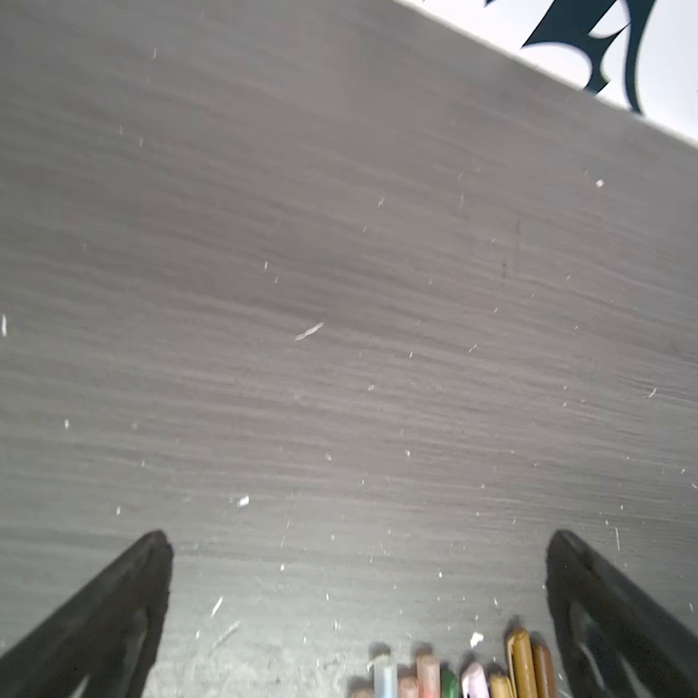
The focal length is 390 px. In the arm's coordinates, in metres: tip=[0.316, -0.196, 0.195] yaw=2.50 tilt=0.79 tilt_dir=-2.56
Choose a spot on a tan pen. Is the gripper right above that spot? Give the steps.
Tan pen: pixel (520, 658)
Going straight down, the gripper lands at: (263, 488)
Error right in the picture ~ 0.183 m
Error up in the picture ~ -0.111 m
Picture right, in the arm's axes = (cos(yaw), sin(yaw)) = (cos(2.50), sin(2.50)) = (-0.801, 0.598)
Picture up, in the arm's axes = (-sin(yaw), cos(yaw)) = (-0.598, -0.801)
Move = error right * picture right + error up * picture up = 0.183 * (-0.801, 0.598) + (-0.111) * (-0.598, -0.801) = (-0.080, 0.198) m
Goal = tip + move = (0.316, -0.196) + (-0.080, 0.198) = (0.236, 0.002) m
Length of the move = sqrt((-0.080)**2 + 0.198**2) = 0.214 m
Lined up (within 0.02 m)? 0.214 >= 0.02, so no
